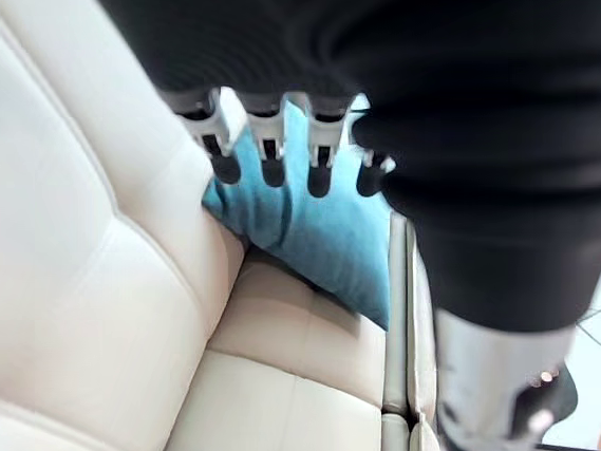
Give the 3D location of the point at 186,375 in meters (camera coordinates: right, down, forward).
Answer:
(-0.156, 0.205, 0.430)

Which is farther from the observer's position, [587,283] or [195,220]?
[195,220]

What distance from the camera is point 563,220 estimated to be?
7.3cm

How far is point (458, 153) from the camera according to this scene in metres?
0.075

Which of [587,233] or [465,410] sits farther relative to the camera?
[465,410]

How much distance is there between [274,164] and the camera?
210 millimetres

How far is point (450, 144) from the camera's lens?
2.92 inches

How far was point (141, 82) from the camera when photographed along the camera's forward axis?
343 mm

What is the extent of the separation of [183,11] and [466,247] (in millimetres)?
87

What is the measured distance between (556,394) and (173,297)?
0.393 metres

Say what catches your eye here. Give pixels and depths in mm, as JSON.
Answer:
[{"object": "blue cushion", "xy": [322, 236], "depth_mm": 503}, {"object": "sofa", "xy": [105, 298], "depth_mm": 312}]

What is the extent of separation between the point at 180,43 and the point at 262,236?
419 mm

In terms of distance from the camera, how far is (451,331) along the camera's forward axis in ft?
0.393

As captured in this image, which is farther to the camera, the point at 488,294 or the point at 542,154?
the point at 488,294

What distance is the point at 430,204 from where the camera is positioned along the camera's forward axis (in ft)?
0.284

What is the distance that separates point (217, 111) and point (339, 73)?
5.8 cm

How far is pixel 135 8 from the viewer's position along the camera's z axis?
66mm

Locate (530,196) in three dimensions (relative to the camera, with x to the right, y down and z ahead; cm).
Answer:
(5.4, -0.7, 7.3)
